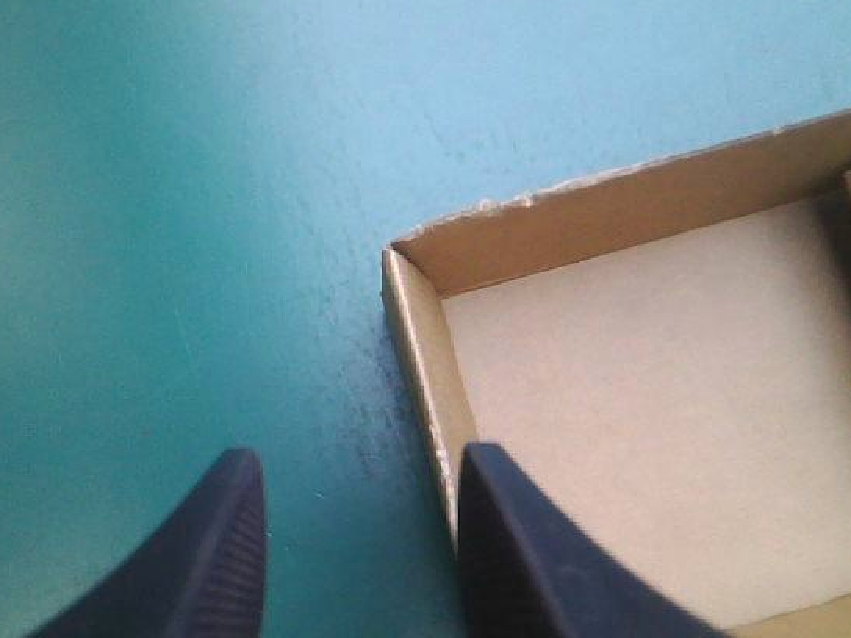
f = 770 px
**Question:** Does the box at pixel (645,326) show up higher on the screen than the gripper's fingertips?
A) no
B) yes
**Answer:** B) yes

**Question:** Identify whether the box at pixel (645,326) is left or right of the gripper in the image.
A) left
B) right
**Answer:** B) right

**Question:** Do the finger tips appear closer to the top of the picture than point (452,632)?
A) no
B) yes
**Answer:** B) yes

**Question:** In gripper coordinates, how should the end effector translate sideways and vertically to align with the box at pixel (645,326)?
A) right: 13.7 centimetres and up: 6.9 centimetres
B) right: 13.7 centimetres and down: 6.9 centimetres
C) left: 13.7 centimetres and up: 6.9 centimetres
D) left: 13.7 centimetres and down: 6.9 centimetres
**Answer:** B) right: 13.7 centimetres and down: 6.9 centimetres

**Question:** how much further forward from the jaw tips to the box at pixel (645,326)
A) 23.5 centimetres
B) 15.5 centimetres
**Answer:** A) 23.5 centimetres

